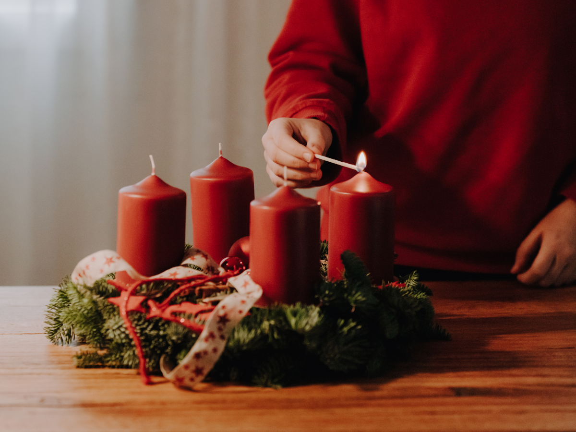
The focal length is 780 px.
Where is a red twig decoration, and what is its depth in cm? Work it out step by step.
Position in the image: (164, 307)
Edges: (126, 325), (241, 270)
Size in pixels = sqrt((241 - 126)^2 + (325 - 270)^2) = 127 px
Actual size ≈ 10.9 cm
Depth = focal length * actual size / size in pixels = 780 * 10.9 / 127 = 66.9 cm
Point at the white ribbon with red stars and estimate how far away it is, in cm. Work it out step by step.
Position in the image: (214, 322)
Edges: (91, 254), (230, 332)
Size in pixels = sqrt((230 - 91)^2 + (332 - 254)^2) = 159 px
Actual size ≈ 13.2 cm
Depth = focal length * actual size / size in pixels = 780 * 13.2 / 159 = 64.8 cm
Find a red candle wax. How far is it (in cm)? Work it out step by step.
Position in the image: (285, 246)
Edges: (282, 187), (290, 303)
Size in pixels = sqrt((290 - 282)^2 + (303 - 187)^2) = 116 px
Actual size ≈ 10.1 cm
Depth = focal length * actual size / size in pixels = 780 * 10.1 / 116 = 67.9 cm
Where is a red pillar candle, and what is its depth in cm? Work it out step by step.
Position in the image: (362, 225)
Edges: (359, 173), (374, 282)
Size in pixels = sqrt((374 - 359)^2 + (282 - 173)^2) = 110 px
Actual size ≈ 10.5 cm
Depth = focal length * actual size / size in pixels = 780 * 10.5 / 110 = 74.5 cm
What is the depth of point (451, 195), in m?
1.03
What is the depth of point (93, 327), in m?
0.70
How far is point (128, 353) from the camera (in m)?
0.67
